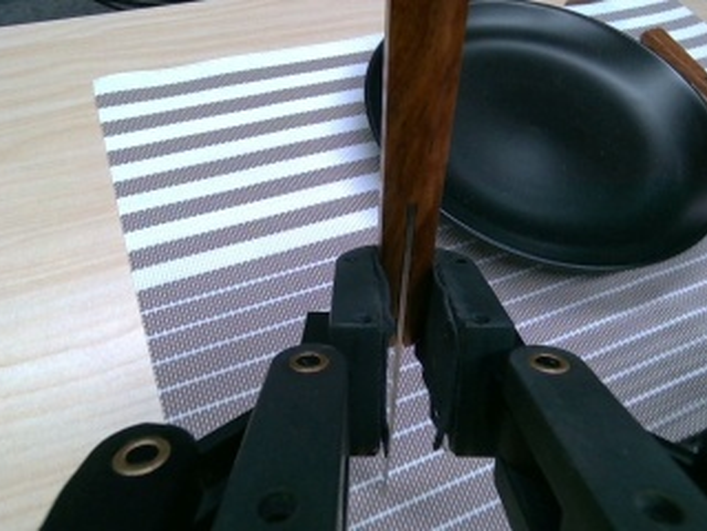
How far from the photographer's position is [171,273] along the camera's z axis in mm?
230

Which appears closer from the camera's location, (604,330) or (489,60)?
(604,330)

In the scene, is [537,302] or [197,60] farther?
[197,60]

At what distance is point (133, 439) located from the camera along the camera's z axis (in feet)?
0.20

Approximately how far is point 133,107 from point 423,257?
0.828 ft

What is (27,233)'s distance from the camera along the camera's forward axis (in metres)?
0.23

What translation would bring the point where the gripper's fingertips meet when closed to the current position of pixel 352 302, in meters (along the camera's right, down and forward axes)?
(-0.012, -0.001, -0.029)

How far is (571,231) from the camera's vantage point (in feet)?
0.82

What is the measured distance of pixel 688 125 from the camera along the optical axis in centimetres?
28.3

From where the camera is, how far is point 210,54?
1.019ft

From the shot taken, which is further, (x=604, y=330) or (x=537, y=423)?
(x=604, y=330)

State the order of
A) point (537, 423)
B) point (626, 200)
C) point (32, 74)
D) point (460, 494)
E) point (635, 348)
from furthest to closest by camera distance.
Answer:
1. point (32, 74)
2. point (626, 200)
3. point (635, 348)
4. point (460, 494)
5. point (537, 423)

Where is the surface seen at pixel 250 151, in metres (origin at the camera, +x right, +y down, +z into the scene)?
(-0.058, -0.064, 0.272)

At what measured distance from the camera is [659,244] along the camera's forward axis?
0.23m

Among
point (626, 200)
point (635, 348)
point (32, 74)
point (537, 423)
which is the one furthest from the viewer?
point (32, 74)

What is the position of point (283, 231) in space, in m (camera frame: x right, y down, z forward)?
(-0.036, -0.018, 0.247)

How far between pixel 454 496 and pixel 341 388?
0.15 m

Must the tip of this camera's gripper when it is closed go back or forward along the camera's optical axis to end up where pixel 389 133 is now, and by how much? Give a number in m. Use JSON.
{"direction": "back", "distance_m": 0.033}

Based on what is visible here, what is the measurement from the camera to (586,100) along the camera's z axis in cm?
30.4

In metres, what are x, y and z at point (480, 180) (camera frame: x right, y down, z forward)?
(0.071, -0.047, 0.266)

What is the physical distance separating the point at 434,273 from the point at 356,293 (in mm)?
19

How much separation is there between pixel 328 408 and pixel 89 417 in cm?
17.4

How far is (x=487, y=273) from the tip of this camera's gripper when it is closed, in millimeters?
143

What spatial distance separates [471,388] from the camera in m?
0.08

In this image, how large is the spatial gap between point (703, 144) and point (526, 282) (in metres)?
0.14

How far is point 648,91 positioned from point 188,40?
298 mm

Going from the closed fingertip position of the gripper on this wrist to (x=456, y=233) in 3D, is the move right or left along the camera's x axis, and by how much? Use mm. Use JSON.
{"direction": "right", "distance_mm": 43}
